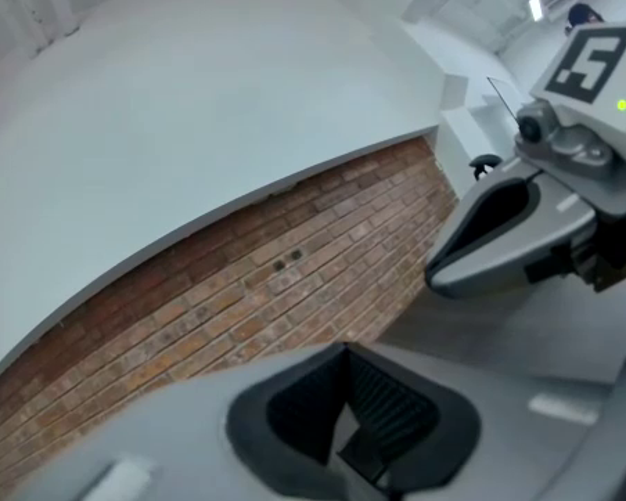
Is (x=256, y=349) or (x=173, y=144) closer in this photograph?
(x=173, y=144)

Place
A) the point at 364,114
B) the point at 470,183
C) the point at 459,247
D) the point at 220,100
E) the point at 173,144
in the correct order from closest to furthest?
the point at 459,247 → the point at 173,144 → the point at 220,100 → the point at 364,114 → the point at 470,183

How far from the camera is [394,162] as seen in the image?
91.6 centimetres

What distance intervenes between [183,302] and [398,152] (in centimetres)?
110.7

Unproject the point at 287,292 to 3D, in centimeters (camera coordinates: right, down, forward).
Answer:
(-8.5, 13.9, 67.9)

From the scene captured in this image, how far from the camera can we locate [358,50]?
2.683 feet

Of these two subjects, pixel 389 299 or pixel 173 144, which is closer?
pixel 173 144

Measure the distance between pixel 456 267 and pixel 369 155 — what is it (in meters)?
0.905

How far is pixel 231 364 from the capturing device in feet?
1.933

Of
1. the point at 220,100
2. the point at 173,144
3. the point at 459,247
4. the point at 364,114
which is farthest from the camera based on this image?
the point at 364,114

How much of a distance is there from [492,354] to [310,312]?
0.534 meters

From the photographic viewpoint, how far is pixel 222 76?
0.570 meters

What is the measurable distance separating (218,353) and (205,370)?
0.067 m

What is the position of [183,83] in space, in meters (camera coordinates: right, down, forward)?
(-0.447, -0.547, 0.524)

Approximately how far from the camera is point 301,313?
2.231 feet

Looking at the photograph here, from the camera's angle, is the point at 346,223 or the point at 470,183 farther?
the point at 470,183

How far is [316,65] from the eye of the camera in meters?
0.705

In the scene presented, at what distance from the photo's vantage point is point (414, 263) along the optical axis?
2.816ft

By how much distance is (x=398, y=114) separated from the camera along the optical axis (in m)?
0.811

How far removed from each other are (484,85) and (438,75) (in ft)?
5.341

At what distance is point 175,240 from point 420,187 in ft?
3.477

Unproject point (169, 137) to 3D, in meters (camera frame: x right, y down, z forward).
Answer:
(-0.422, -0.319, 0.500)

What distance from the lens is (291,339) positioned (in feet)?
2.153
